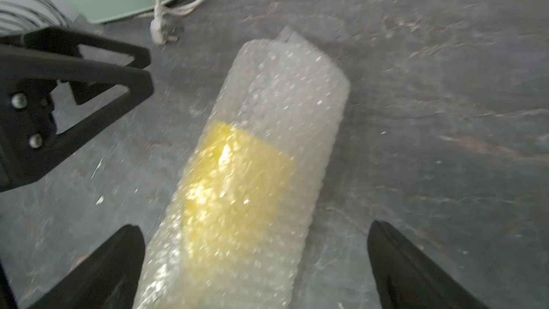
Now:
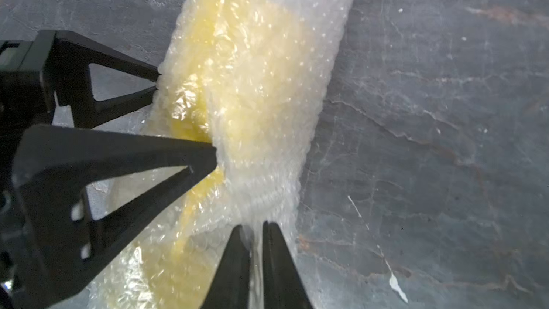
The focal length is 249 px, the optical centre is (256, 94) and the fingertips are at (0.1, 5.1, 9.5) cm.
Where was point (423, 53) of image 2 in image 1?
[404, 172]
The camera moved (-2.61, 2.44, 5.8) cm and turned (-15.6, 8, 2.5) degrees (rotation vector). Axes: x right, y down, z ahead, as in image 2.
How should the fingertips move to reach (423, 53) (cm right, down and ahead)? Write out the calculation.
Match in image 1: (404, 172)
Lens distortion: small
Without the rotation = (404, 172) rotated by (15.6, -8, -2.5) degrees = (357, 94)
Parallax in x = 357 - 423 = -66 px
Pixels from centre = 357 - 256 = 101 px
Depth = (focal length * move right - pixels from centre * move ahead) / parallax = (249 * (-2.61) - 101 * 5.8) / (-66) = (-649.89 - 585.8) / (-66) = -1235.69 / (-66) = 18.7 cm
Right of the camera ~ 12.6 cm
Down from the camera ~ -2.9 cm
Offset = (right, down, depth) - fingertips = (12.6, -2.9, 18.7) - (0.1, 5.1, 9.5) = (12.5, -8.0, 9.2) cm
If I closed now, would that point be between the fingertips? no
